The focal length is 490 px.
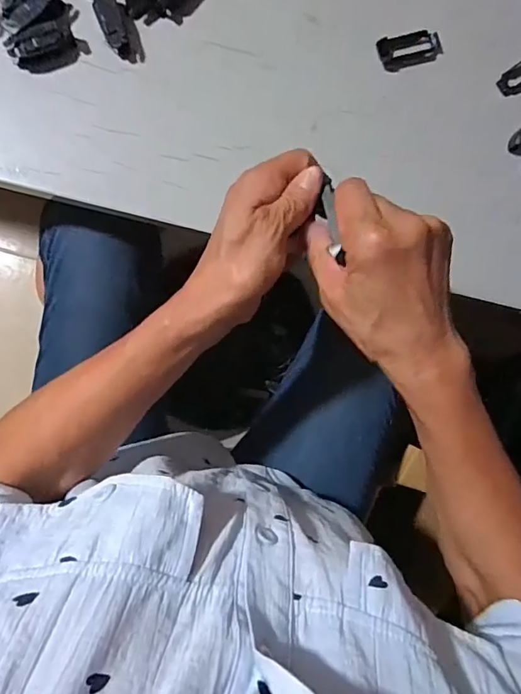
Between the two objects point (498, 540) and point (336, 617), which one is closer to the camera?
point (336, 617)

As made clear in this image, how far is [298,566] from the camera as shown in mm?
256

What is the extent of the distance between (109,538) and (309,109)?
342 millimetres

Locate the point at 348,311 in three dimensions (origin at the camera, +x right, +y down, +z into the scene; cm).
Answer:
(5.1, -2.1, 28.4)

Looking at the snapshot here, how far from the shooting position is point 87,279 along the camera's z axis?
17.21 inches

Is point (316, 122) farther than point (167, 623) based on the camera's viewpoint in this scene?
Yes

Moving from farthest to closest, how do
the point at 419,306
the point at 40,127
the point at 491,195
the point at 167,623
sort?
the point at 491,195 > the point at 40,127 > the point at 419,306 > the point at 167,623

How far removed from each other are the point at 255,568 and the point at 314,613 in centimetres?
3.5

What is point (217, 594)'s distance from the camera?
230mm

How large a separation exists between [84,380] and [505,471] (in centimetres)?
27.8

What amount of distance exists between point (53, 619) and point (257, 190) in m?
0.234

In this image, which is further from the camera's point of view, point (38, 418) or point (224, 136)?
point (224, 136)

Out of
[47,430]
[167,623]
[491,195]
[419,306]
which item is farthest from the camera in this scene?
[491,195]

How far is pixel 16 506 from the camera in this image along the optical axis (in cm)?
25.9

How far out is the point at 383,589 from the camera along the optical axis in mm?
249

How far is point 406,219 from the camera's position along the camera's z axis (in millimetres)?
261

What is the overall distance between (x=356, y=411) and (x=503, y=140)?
268 millimetres

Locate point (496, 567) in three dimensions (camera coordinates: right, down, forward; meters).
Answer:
(0.156, 0.146, 0.322)

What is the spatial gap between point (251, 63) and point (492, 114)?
8.26 inches

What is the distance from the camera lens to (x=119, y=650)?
0.191m

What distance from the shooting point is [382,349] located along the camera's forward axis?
285 millimetres

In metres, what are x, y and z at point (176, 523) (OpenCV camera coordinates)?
(-0.042, 0.088, 0.242)

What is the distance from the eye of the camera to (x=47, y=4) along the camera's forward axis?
0.359 metres
